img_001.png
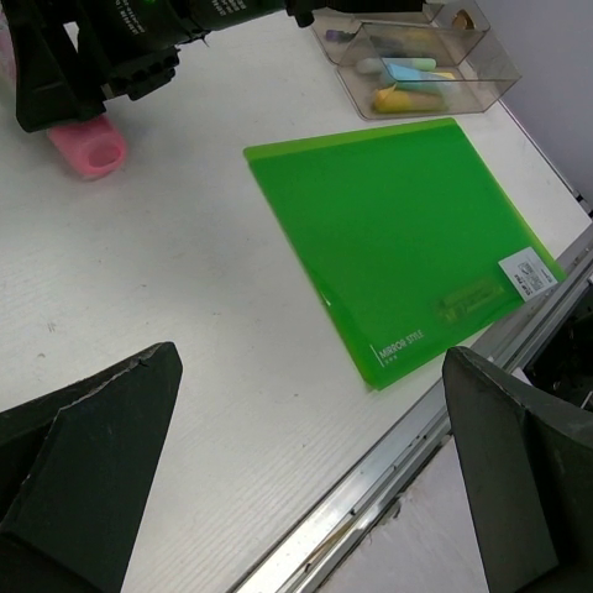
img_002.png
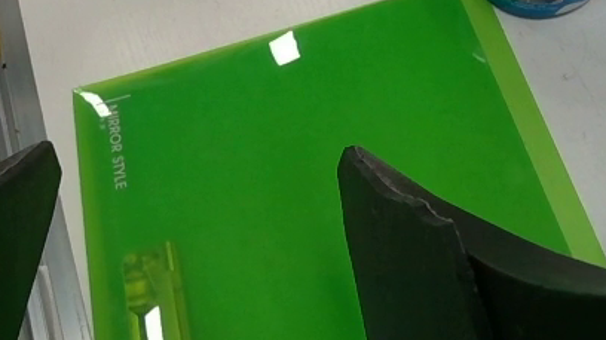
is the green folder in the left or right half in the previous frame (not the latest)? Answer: Right.
